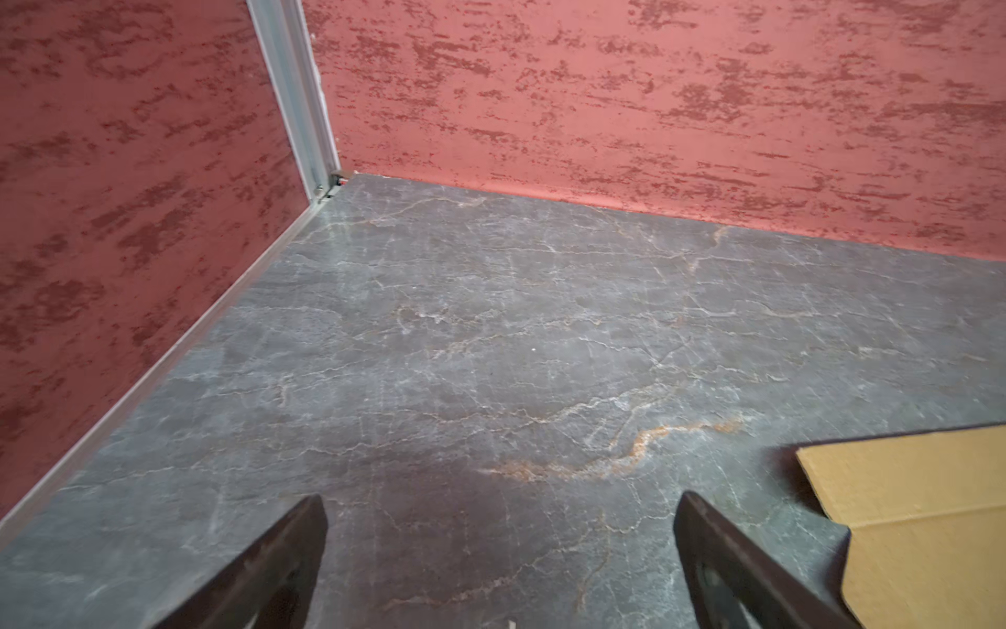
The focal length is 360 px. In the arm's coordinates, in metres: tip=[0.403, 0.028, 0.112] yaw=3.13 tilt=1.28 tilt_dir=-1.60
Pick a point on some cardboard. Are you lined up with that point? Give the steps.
Cardboard: pixel (917, 492)
Going straight down, the gripper lands at: (482, 598)
Offset right in the image ≈ 0.253 m
Offset up in the image ≈ 0.048 m
Image right, in the arm's axes = (cos(yaw), sin(yaw)) = (cos(3.13), sin(3.13)) = (-1.000, 0.012)
Image up, in the arm's axes = (-sin(yaw), cos(yaw)) = (-0.012, -1.000)
Move = offset right × image right + offset up × image up = 0.253 × (-1.000, 0.012) + 0.048 × (-0.012, -1.000) = (-0.254, -0.045) m
Target = tip + move = (0.403, 0.028) + (-0.254, -0.045) = (0.149, -0.017) m
Distance to move = √((-0.254)² + (-0.045)²) = 0.258 m
Lined up (within 0.02 m)? 0.258 ≥ 0.02, so no
